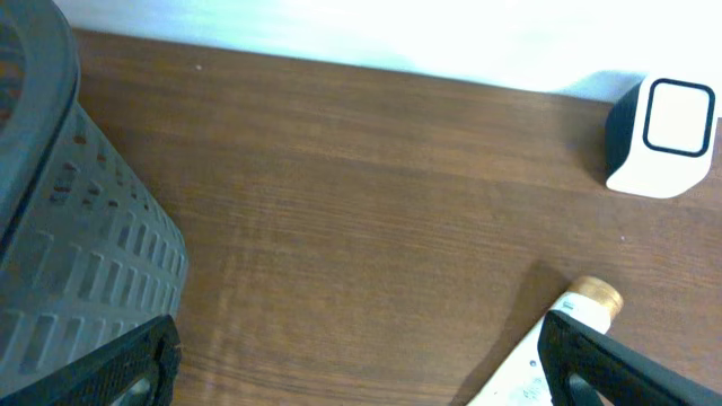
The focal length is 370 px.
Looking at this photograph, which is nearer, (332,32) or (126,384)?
(126,384)

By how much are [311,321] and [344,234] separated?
0.342 feet

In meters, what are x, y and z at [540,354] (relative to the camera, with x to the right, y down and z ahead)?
(0.047, 0.039, 0.095)

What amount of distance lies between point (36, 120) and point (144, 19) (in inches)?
18.01

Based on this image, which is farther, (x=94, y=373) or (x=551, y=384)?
(x=551, y=384)

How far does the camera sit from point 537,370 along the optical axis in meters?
0.362

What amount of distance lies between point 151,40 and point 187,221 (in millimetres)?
295

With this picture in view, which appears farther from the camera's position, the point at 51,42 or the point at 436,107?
the point at 436,107

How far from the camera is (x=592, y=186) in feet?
1.519

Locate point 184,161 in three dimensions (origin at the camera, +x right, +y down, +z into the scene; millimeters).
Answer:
(-222, -53, 457)

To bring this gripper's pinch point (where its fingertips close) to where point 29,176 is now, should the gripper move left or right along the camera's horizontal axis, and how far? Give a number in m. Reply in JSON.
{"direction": "left", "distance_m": 0.132}

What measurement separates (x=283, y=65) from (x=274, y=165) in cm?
15.8

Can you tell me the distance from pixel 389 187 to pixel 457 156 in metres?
0.100

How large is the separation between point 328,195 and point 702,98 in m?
0.443

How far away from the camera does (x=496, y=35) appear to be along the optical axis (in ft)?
1.459

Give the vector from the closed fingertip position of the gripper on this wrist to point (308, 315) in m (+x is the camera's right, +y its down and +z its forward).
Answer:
(-0.057, 0.086, 0.300)

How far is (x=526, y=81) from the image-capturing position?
1.660 ft

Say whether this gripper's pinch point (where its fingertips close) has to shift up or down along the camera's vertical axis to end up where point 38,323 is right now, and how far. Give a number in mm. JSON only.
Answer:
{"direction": "down", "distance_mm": 25}

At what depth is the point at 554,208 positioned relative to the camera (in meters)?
0.451

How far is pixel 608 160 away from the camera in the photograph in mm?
467

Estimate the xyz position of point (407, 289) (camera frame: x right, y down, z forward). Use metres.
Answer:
(0.051, 0.095, 0.409)

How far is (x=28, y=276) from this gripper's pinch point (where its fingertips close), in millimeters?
173

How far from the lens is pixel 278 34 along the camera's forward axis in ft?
1.633

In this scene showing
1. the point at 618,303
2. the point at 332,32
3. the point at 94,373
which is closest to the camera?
the point at 94,373

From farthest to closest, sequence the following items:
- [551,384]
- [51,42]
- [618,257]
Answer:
1. [618,257]
2. [51,42]
3. [551,384]

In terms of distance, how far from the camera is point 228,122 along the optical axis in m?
0.480

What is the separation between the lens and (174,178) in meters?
0.449
